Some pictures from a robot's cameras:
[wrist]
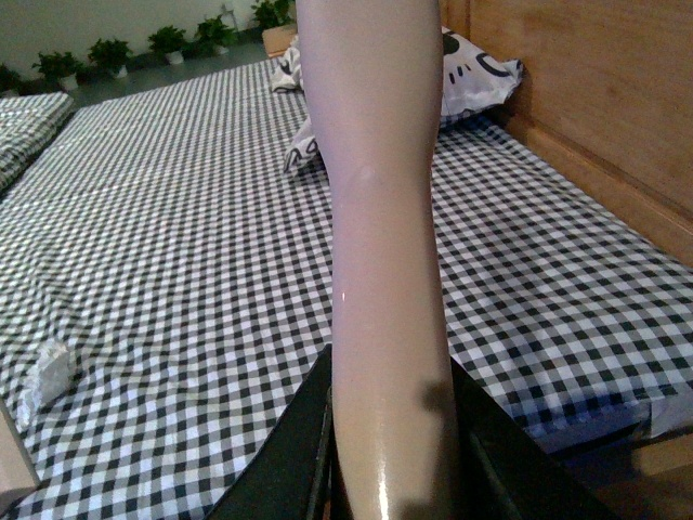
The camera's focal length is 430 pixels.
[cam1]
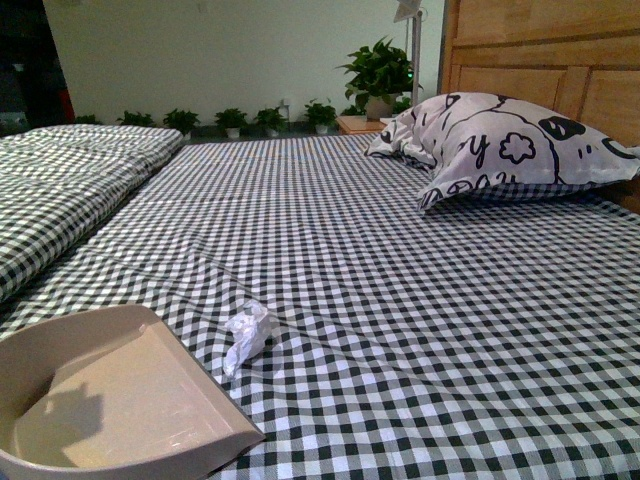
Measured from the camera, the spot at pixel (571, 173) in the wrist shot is 62 centimeters away.
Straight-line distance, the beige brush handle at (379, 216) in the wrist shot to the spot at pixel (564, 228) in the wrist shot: 51 centimeters.
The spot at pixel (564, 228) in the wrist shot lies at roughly 53 centimeters from the camera.
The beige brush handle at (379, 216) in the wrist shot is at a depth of 9 centimeters.
